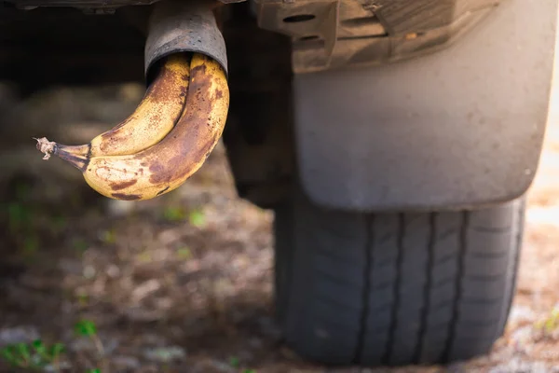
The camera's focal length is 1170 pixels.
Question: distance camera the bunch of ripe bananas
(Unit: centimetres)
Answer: 84.5

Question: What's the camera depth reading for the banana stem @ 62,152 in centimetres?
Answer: 80.6

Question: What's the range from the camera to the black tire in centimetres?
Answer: 122.6

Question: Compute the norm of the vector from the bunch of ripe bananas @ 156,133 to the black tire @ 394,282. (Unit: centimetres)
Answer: 45.7

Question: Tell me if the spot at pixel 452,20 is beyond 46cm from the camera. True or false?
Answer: true

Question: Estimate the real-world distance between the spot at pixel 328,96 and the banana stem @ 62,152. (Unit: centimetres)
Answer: 32.0

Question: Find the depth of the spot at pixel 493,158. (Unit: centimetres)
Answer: 106.0

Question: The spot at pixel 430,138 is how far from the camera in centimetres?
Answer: 105.4

